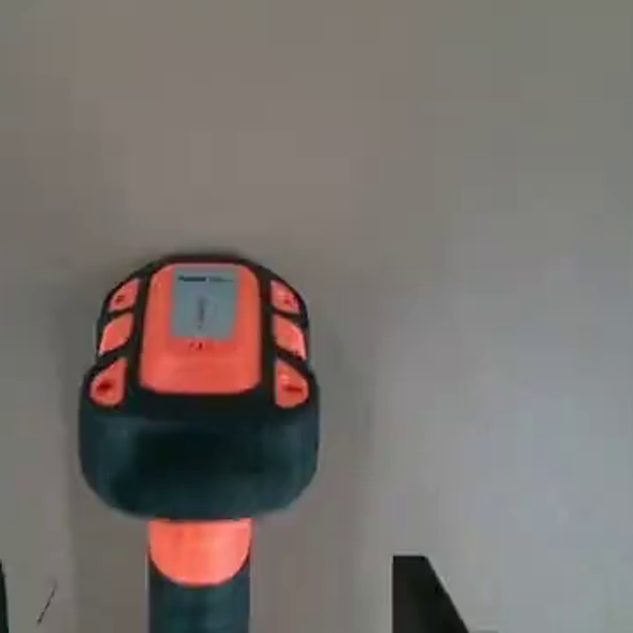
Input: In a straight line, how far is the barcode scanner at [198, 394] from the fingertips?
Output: Approximately 4.5 cm.
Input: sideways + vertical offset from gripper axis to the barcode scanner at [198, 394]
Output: 0.3 cm left and 3.4 cm up.
